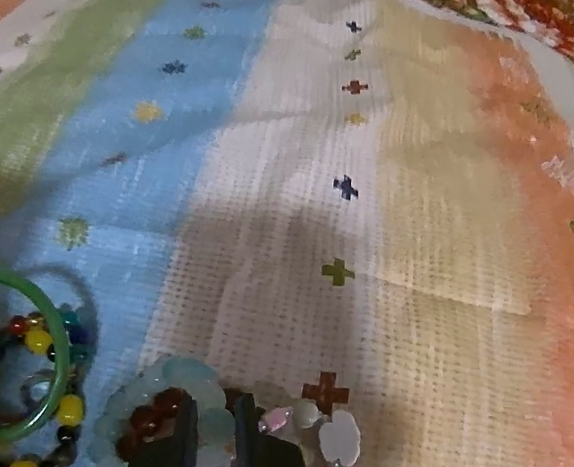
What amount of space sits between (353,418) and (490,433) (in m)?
0.071

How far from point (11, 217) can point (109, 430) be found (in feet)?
0.484

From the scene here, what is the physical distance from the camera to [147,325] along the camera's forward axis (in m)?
0.180

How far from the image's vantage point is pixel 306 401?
166 mm

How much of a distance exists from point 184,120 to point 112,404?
0.189m

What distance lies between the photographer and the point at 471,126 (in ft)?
1.000

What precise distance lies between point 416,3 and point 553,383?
1.482 feet

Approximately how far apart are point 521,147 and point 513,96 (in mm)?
86

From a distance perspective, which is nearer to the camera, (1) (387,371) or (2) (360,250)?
(1) (387,371)

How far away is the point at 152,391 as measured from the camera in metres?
0.160

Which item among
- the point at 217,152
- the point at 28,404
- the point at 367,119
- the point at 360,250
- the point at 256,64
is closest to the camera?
the point at 28,404

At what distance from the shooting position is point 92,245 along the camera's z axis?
0.670ft

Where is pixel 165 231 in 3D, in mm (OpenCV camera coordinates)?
(-62, -2, 211)

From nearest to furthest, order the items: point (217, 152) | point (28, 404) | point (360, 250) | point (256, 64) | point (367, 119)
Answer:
point (28, 404) → point (360, 250) → point (217, 152) → point (367, 119) → point (256, 64)

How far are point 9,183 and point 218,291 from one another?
0.164 meters

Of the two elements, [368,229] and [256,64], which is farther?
[256,64]

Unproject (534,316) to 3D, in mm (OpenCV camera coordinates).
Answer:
(142, 39, 204)

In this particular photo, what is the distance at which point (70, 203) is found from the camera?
21.9 centimetres

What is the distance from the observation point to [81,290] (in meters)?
0.188

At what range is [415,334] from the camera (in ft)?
0.619

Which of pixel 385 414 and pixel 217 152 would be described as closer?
pixel 385 414

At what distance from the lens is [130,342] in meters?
0.175

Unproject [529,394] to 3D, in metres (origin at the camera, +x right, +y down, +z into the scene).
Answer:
(0.128, 0.074, 0.177)
